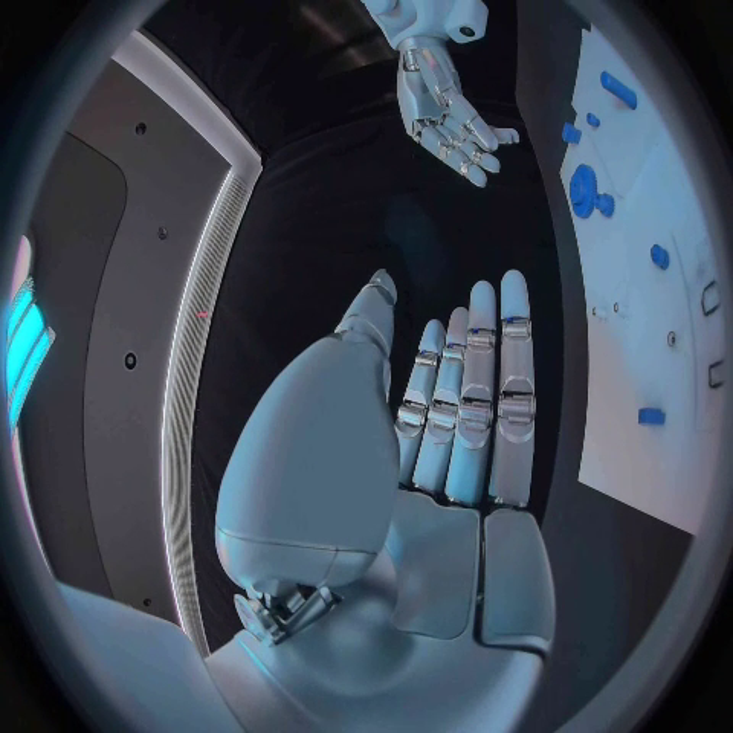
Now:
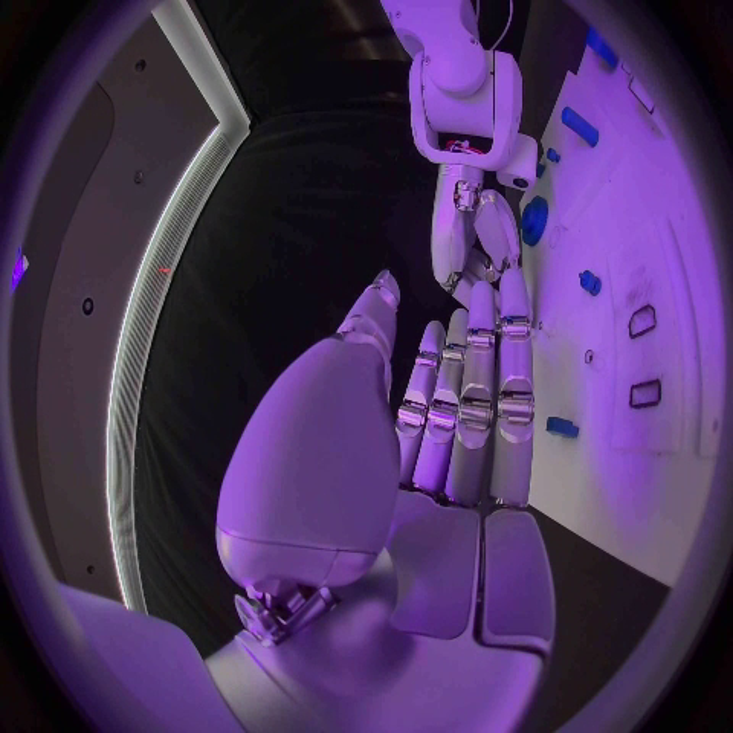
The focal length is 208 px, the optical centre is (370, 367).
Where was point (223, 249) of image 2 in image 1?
[257, 285]
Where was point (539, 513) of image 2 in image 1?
[624, 505]
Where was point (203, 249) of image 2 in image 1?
[237, 289]
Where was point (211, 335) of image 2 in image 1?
[257, 370]
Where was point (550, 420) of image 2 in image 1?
[642, 412]
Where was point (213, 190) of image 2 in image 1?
[237, 230]
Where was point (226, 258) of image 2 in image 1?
[262, 293]
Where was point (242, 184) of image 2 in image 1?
[264, 218]
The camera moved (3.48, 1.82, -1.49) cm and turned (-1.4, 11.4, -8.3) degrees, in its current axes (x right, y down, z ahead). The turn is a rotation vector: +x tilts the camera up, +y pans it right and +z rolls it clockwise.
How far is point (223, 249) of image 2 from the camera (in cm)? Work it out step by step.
Same point in image 1: (257, 285)
Lens distortion: too large to triangulate
Depth by eye ~ 76.0 cm
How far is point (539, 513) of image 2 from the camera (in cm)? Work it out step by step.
Same point in image 1: (624, 505)
Lens distortion: too large to triangulate
Depth by eye ~ 13.0 cm
